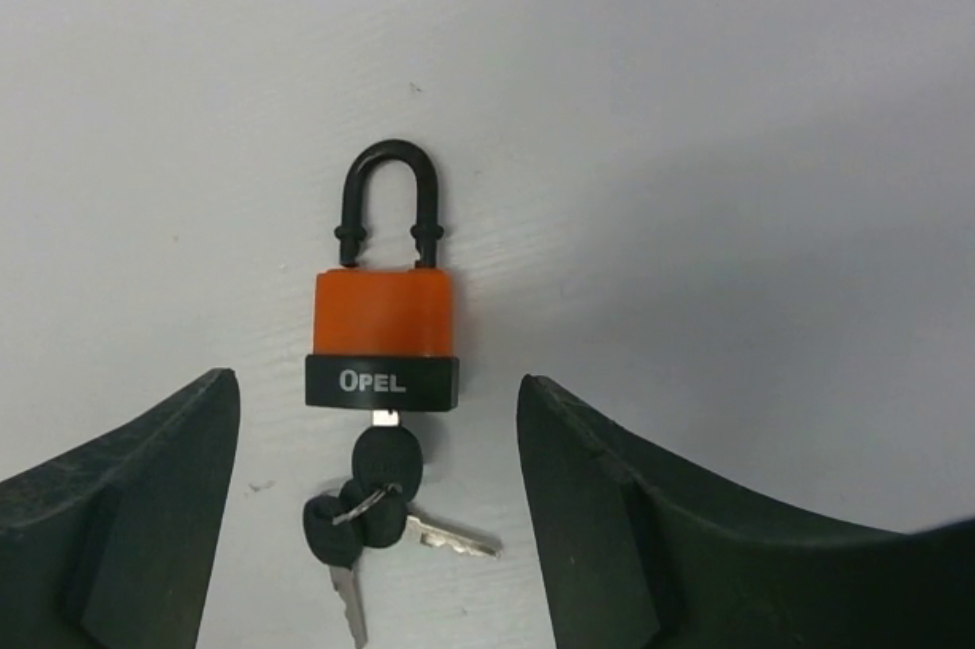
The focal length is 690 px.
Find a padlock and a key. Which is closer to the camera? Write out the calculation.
Padlock: at (382, 365), depth ≈ 20.1 cm
Key: at (331, 540), depth ≈ 22.5 cm
Depths: 20.1 < 22.5
Closer to the camera: padlock
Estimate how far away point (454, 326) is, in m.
0.22
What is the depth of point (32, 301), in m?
0.27
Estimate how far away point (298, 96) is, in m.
0.23
